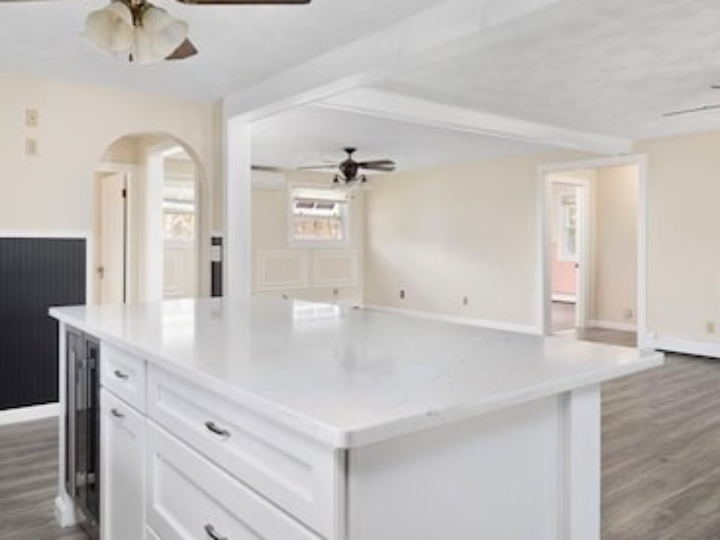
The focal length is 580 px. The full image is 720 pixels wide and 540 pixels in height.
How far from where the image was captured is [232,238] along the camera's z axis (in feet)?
14.6

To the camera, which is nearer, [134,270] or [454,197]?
[134,270]

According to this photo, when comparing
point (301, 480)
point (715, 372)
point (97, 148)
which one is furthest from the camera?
point (715, 372)

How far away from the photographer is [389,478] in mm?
1137

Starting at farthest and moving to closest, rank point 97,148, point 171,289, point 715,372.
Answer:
point 171,289 > point 715,372 > point 97,148

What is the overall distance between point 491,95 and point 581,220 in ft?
14.3

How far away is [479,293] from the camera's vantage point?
8.27 m

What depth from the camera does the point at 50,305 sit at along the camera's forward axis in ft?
13.2

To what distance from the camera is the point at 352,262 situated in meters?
9.86

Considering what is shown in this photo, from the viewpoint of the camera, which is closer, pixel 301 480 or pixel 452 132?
pixel 301 480

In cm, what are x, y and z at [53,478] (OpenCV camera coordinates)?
(-156, 105, 299)

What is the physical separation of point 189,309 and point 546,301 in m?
5.80

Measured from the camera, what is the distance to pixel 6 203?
3.84 m

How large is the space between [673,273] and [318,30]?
5028 millimetres

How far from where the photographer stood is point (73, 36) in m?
3.18

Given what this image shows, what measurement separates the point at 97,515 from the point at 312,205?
737 centimetres

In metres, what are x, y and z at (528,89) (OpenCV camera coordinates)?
(1.28, -1.38, 4.39)

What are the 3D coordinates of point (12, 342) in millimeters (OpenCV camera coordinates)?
(-2325, 478, 3870)

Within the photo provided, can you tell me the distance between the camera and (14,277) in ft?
12.7

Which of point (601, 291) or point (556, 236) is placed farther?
point (556, 236)

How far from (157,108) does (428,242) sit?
5289 mm

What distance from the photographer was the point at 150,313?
239cm

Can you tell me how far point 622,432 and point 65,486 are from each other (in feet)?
10.2
